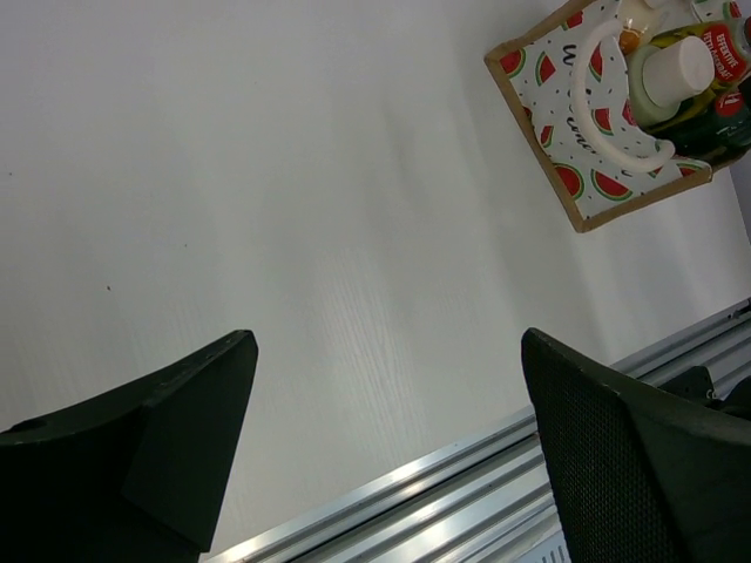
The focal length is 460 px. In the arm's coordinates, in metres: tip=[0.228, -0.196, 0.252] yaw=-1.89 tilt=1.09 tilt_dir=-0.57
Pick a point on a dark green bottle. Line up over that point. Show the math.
Dark green bottle: at (712, 137)
Going straight down, the gripper lands at: (262, 351)
Error right in the image ≈ 0.354 m
Error up in the image ≈ 0.185 m
Image right, in the arm's axes = (cos(yaw), sin(yaw)) = (cos(-1.89), sin(-1.89)) = (-0.314, -0.949)
Image up, in the arm's axes = (-sin(yaw), cos(yaw)) = (0.949, -0.314)
Move = error right · image right + error up · image up = 0.354 · (-0.314, -0.949) + 0.185 · (0.949, -0.314) = (0.064, -0.394) m
Target = tip + move = (0.228, -0.196) + (0.064, -0.394) = (0.292, -0.590) m
Distance to move = √(0.064² + (-0.394)²) = 0.399 m
Lined up before moving (within 0.02 m)? 0.399 ≥ 0.02, so no
